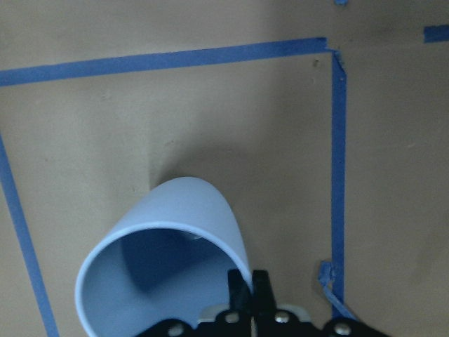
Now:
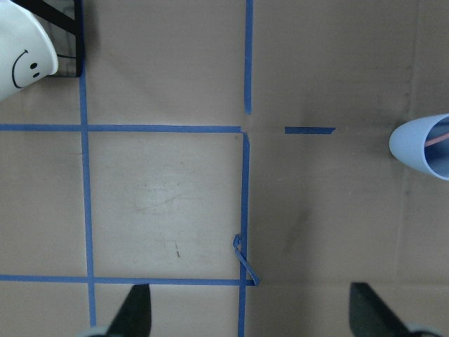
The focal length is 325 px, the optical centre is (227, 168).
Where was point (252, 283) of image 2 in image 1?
out of view
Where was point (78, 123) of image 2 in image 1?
out of view
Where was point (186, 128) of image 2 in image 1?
[203, 56]
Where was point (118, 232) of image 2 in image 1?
hidden
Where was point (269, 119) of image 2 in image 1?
[390, 12]
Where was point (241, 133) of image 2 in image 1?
[328, 53]
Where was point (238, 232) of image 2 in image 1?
[328, 255]
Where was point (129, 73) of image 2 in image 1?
out of view
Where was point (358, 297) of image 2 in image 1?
on the gripper
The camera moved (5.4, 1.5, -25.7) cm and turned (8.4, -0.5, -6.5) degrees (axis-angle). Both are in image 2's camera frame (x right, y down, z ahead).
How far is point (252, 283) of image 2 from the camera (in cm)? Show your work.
In image 1: out of view, so can't triangulate
Depth ≈ 51.2 cm
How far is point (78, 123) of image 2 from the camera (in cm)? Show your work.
In image 1: out of view, so can't triangulate
Depth ≈ 48.1 cm
